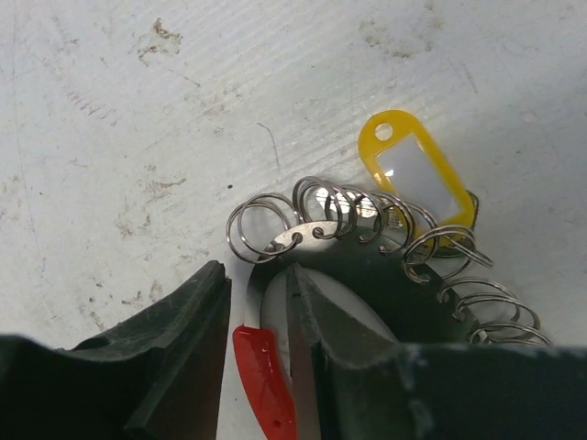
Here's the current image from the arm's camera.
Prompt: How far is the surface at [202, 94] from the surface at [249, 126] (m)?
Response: 0.024 metres.

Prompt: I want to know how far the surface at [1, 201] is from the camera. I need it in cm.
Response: 19.1 centimetres.

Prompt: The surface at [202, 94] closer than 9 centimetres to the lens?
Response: No.

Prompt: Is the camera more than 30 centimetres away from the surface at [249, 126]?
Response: No.

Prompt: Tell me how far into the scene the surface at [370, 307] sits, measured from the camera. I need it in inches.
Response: 5.6 inches.

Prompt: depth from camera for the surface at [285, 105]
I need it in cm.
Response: 14.4 centimetres.

